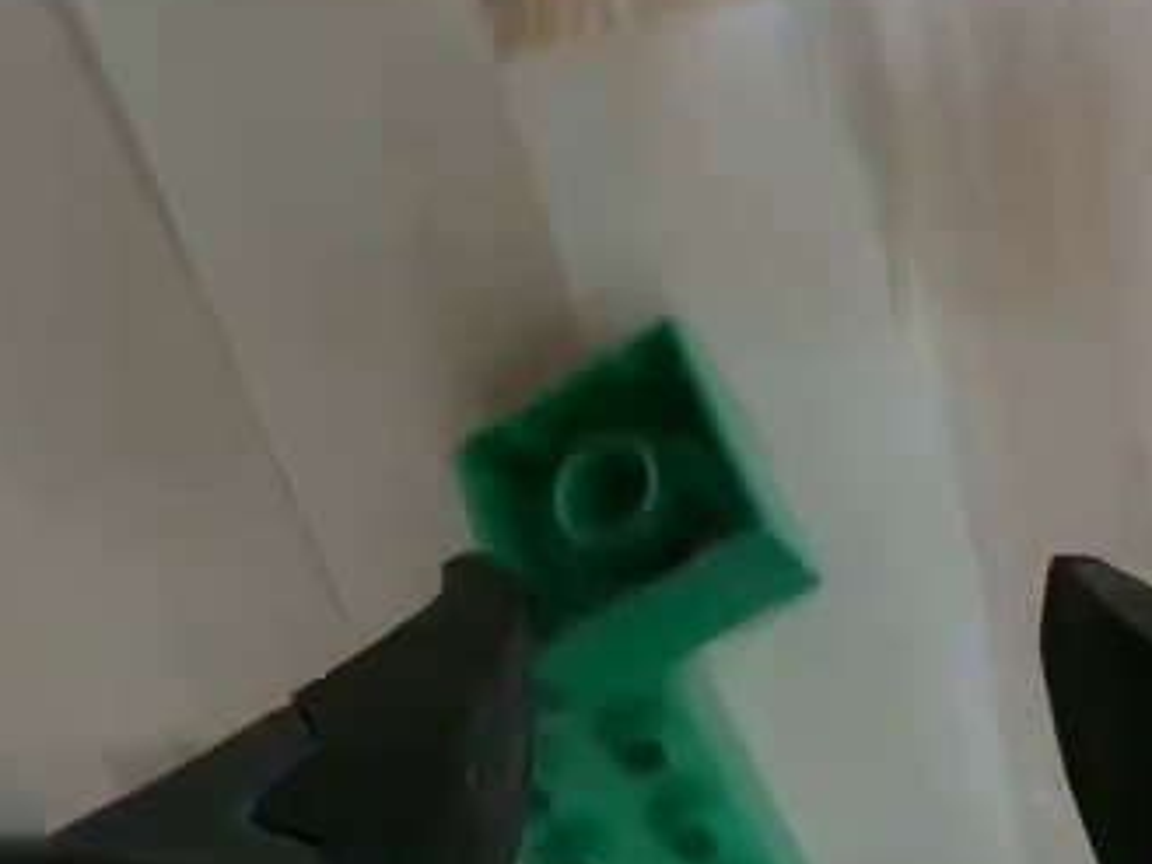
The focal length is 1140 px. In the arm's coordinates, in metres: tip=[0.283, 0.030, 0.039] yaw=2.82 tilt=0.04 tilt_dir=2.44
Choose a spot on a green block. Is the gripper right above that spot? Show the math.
Green block: at (618, 498)
Going straight down, the gripper lands at: (774, 557)
Gap right in the image: about -0.016 m
Gap up in the image: about 0.002 m
Image right, in the arm's axes = (cos(yaw), sin(yaw)) = (cos(2.82), sin(2.82)) = (-0.949, 0.316)
Image up, in the arm's axes = (-sin(yaw), cos(yaw)) = (-0.316, -0.949)
Move = gap right * image right + gap up * image up = -0.016 * (-0.949, 0.316) + 0.002 * (-0.316, -0.949) = (0.015, -0.007) m
New position = tip + move = (0.283, 0.030) + (0.015, -0.007) = (0.298, 0.023) m
Distance to move = sqrt(0.015^2 + (-0.007)^2) = 0.017 m
Lined up (within 0.02 m)? 0.017 < 0.02, so yes
